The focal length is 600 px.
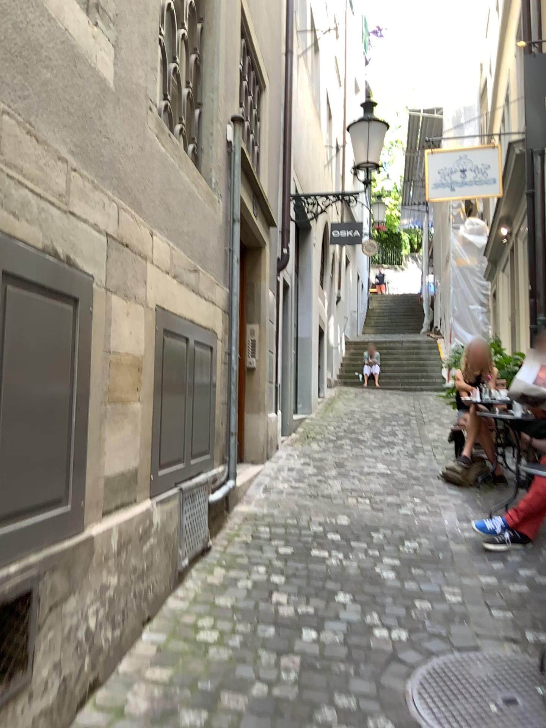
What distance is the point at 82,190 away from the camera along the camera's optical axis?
6.66 ft

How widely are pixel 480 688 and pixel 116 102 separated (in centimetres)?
260

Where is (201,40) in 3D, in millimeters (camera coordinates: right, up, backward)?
(-469, 2092, -3922)

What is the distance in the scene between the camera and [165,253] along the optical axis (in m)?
2.90

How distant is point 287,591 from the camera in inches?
117

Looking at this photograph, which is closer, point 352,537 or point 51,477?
point 51,477

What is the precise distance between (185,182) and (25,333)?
1.79m

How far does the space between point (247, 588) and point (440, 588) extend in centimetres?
100

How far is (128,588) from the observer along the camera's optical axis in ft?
7.81

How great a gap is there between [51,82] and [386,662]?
2.40 m

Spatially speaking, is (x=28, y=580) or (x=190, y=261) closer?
(x=28, y=580)

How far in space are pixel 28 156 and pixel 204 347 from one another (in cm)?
205

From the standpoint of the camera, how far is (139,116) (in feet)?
8.40

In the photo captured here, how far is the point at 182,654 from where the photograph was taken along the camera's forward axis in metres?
2.35

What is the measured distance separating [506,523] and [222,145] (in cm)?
311

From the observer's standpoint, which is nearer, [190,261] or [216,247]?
[190,261]

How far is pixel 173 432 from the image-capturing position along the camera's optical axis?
120 inches

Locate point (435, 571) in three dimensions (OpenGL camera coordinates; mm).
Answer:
(883, -1150, -3311)

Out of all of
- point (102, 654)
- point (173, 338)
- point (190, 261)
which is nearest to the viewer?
point (102, 654)

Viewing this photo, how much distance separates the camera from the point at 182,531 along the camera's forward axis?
308 centimetres

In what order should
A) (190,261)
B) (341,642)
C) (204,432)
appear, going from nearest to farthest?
(341,642)
(190,261)
(204,432)

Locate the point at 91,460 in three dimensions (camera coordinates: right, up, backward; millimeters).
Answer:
(-636, -343, -2096)

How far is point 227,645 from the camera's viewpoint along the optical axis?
2439mm
